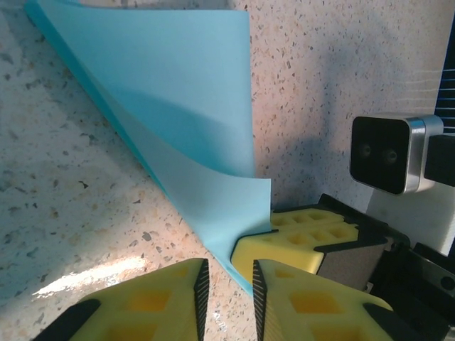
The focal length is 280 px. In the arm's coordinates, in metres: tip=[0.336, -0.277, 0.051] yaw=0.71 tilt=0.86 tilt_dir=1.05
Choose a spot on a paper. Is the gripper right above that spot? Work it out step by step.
Paper: at (165, 74)
Where the gripper would land: (163, 235)
Error right in the image: about 0.001 m
Error up in the image: about 0.066 m
Image right, in the arm's axes = (cos(yaw), sin(yaw)) = (cos(0.71), sin(0.71)) = (0.758, 0.652)
Image up, in the arm's axes = (-sin(yaw), cos(yaw)) = (-0.652, 0.758)
Move = error right * image right + error up * image up = 0.001 * (0.758, 0.652) + 0.066 * (-0.652, 0.758) = (-0.042, 0.051) m
New position = tip + move = (0.336, -0.277) + (-0.042, 0.051) = (0.294, -0.226) m
Distance to move = sqrt((-0.042)^2 + 0.051^2) = 0.066 m
Lined up (within 0.02 m)? 0.066 >= 0.02, so no
